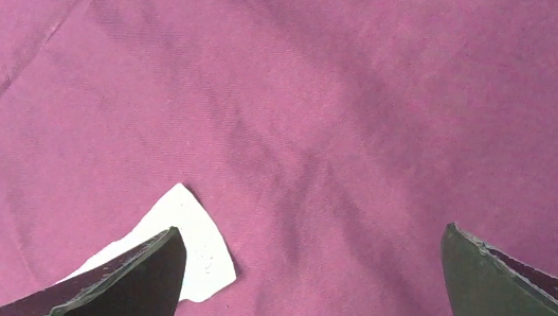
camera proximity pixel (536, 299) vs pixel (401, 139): Pixel (536, 299)
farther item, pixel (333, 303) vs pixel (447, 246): Pixel (333, 303)
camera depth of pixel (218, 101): 9.6 inches
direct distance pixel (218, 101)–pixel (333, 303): 4.7 inches
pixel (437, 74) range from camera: 8.2 inches
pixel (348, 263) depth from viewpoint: 8.5 inches
